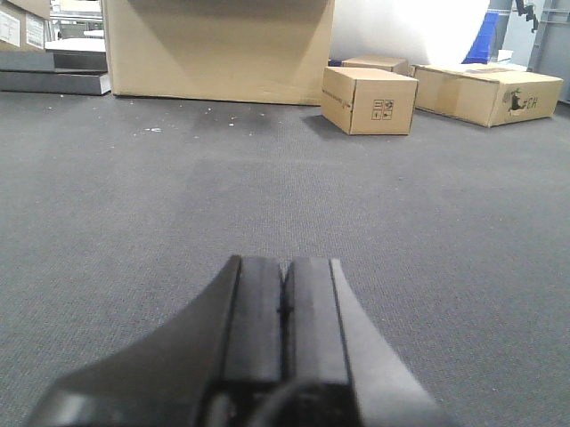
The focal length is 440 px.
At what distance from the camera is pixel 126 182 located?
0.506m

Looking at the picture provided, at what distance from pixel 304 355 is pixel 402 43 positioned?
1.040 meters

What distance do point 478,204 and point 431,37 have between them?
61.6 cm

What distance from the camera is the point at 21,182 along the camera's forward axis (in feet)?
1.600

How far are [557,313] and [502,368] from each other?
0.090 meters

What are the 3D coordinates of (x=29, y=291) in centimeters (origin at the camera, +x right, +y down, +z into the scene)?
(-17.4, 6.9, 31.7)

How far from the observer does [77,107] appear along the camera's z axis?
2.636ft

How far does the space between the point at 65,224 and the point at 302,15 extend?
64.5 cm

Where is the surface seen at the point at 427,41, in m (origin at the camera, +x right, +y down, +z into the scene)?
(0.343, -0.343, 0.997)

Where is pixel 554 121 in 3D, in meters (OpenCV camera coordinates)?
(0.573, -0.149, 0.913)

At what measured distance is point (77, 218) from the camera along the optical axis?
421mm

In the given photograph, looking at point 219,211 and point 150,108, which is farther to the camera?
point 150,108

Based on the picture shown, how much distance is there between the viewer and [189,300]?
0.320m

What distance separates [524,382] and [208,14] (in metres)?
0.785

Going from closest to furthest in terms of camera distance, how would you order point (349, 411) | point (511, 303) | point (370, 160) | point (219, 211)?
point (349, 411)
point (511, 303)
point (219, 211)
point (370, 160)

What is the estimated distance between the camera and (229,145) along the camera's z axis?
2.158 ft

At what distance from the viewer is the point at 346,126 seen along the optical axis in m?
0.747

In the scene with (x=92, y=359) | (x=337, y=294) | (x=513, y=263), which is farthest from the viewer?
(x=513, y=263)

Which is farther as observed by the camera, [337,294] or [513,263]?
[513,263]

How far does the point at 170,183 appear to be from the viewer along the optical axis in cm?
51.2

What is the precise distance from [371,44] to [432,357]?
2.930 ft

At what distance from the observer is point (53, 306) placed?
0.999ft

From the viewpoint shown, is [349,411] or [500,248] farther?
[500,248]
